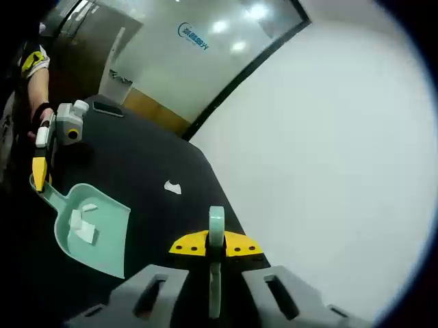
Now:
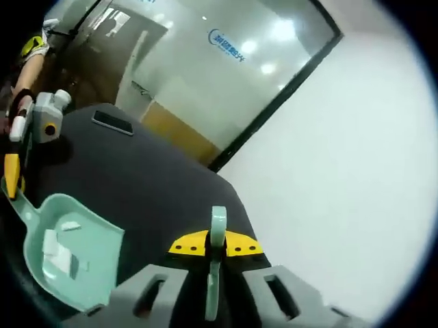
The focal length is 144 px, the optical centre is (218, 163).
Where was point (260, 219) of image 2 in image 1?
[222, 172]
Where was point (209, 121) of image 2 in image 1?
[179, 100]
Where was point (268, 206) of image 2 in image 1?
[227, 161]
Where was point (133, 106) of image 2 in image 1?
[114, 93]
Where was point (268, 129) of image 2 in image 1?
[228, 103]
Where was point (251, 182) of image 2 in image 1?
[215, 146]
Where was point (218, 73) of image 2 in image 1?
[186, 60]
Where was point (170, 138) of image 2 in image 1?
[147, 117]
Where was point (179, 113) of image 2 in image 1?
[154, 95]
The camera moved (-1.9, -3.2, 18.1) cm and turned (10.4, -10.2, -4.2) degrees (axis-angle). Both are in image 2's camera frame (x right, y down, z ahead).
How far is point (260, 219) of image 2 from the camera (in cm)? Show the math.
In image 1: (222, 172)
Lens distortion: too large to triangulate
Estimated depth ≈ 48.4 cm
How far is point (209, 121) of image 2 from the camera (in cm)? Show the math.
In image 1: (179, 100)
Lens distortion: too large to triangulate
Estimated depth ≈ 80.6 cm
